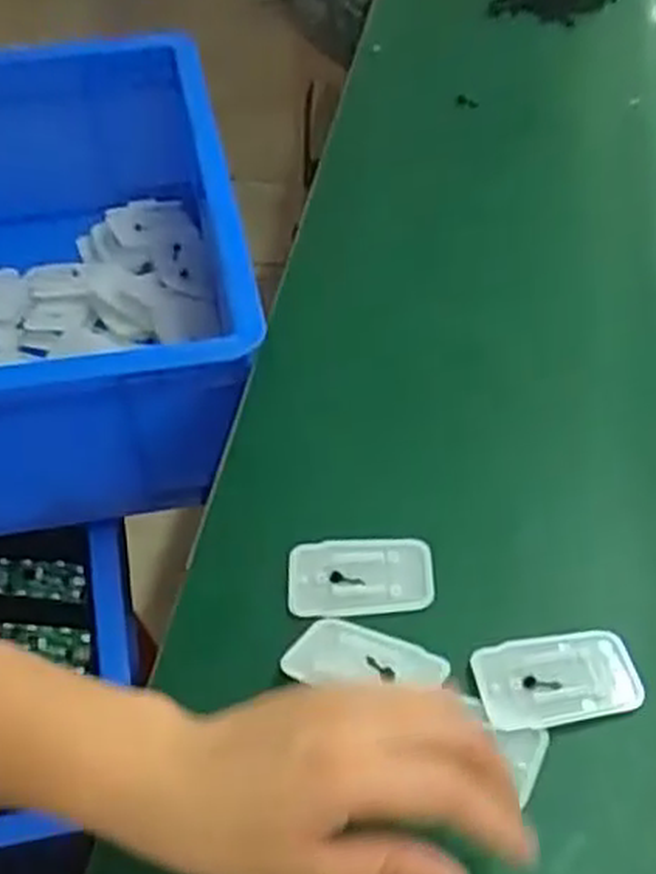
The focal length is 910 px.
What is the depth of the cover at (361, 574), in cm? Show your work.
Opposite edges: (287, 580), (433, 576)
Real span ≈ 7.3 cm
Span in the image = sqrt((433 - 287)^2 + (580 - 576)^2) = 146 px
Depth = focal length * real span / span in the image = 910 * 7.3 / 146 = 45.5 cm
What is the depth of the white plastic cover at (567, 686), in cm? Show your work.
Opposite edges: (478, 696), (633, 664)
Real span ≈ 7.2 cm
Span in the image = sqrt((633 - 478)^2 + (696 - 664)^2) = 158 px
Depth = focal length * real span / span in the image = 910 * 7.2 / 158 = 41.5 cm
